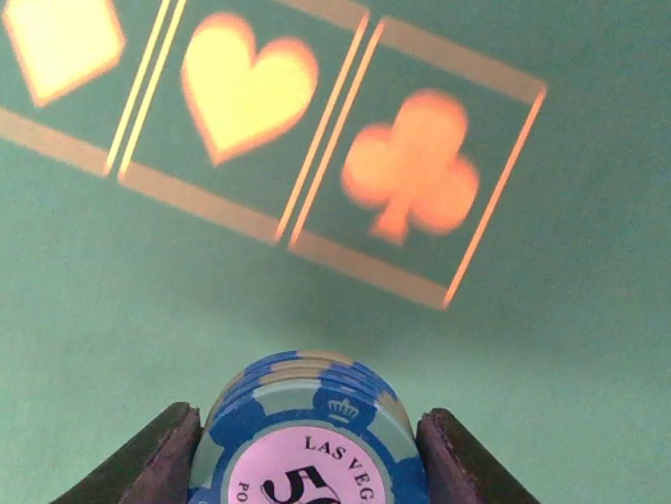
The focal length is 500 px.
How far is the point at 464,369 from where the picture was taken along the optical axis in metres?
0.130

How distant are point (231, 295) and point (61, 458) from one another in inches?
2.62

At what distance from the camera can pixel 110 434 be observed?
130mm

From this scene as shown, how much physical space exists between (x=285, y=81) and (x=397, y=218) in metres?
0.043

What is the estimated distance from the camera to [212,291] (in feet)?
0.412

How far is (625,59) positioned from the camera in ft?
0.395

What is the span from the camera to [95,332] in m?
0.126

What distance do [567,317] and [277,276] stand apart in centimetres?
7.4

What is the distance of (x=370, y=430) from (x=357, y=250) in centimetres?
5.5

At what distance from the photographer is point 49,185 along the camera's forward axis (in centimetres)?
12.1

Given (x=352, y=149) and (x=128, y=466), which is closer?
(x=128, y=466)

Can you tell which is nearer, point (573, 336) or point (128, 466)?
point (128, 466)

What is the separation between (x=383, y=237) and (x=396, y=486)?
0.070 metres

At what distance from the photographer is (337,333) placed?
0.419ft

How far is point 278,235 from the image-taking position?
12.4 cm

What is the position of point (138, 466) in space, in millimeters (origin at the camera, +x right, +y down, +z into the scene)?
(-25, 27, 62)

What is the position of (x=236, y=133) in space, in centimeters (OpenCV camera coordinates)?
(-2.4, -2.9, 12.0)

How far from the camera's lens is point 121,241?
12.3cm

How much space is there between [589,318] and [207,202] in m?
0.100

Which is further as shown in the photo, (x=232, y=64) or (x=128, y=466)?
(x=232, y=64)

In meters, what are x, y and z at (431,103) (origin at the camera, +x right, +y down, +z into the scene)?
(0.023, -0.035, 0.121)
